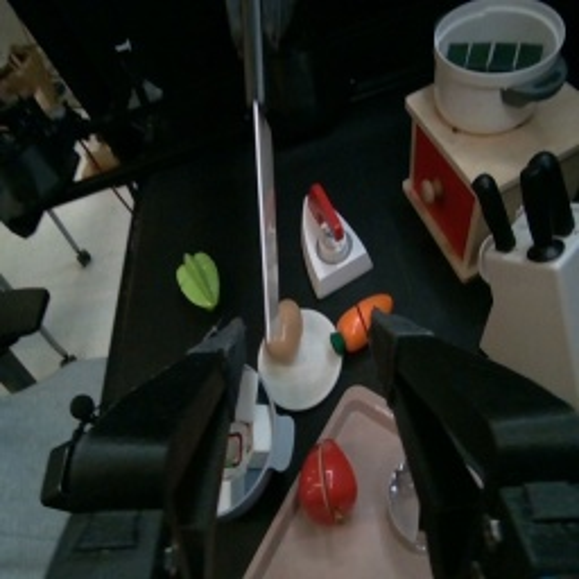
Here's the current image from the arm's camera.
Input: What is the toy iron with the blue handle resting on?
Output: The toy iron's handle is red, not blue, and it is resting on the black tabletop.
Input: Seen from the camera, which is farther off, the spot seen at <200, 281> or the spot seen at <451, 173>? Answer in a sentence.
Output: The spot seen at <200, 281> is deeper.
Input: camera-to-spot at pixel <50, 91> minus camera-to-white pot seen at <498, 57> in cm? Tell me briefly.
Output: Roughly 160.1 cm farther from the camera.
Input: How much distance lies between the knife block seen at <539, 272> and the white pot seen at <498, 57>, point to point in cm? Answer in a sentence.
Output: They're about 19.5 cm apart.
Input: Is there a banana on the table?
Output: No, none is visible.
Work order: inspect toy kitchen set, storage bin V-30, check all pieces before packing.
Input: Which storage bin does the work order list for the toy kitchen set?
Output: The work order lists storage bin V-30.
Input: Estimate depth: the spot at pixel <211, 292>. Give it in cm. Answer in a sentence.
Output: It's roughly 46.6 cm from the lens.
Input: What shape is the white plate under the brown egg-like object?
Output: Round
